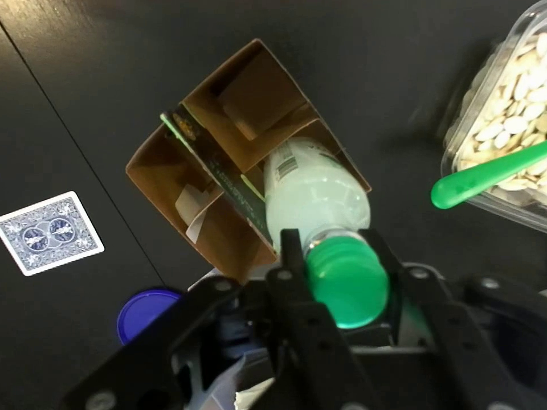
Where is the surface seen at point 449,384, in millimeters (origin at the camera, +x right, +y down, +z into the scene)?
(34, 35, 83)

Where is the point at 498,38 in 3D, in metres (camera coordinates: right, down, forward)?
(0.175, -0.130, 0.335)

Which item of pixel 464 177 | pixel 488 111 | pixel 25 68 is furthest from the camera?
pixel 25 68

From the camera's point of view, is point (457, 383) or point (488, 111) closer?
point (457, 383)

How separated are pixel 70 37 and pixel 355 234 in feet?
0.988

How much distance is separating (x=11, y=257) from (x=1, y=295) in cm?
4.8

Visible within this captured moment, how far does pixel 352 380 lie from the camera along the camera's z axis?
77mm

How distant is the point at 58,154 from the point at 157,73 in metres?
0.118

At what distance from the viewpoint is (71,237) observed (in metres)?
0.396

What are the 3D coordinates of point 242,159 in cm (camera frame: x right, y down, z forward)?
(-2.0, -2.9, 26.3)

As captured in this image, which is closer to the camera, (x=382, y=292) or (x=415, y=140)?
(x=382, y=292)

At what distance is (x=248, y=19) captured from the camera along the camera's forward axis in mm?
329

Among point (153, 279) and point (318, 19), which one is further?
point (153, 279)

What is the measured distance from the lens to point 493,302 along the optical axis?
0.117 m

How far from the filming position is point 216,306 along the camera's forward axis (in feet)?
0.356

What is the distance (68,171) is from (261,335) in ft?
1.048

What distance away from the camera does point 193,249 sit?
401 millimetres

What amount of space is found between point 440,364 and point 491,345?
1.2cm

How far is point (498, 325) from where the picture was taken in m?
0.117

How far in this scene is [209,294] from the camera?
0.372ft

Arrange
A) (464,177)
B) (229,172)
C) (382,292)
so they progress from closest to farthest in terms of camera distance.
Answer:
(382,292), (229,172), (464,177)

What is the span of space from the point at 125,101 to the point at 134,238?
0.129 metres

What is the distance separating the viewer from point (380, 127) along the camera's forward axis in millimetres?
359
